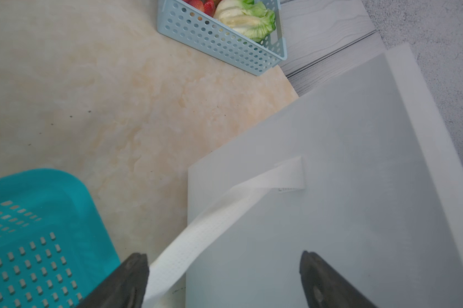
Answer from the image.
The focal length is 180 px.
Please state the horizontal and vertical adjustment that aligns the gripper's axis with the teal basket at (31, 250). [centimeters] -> 20 cm to the left, 9 cm down.
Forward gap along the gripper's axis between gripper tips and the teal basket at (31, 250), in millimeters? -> Approximately 72 mm.
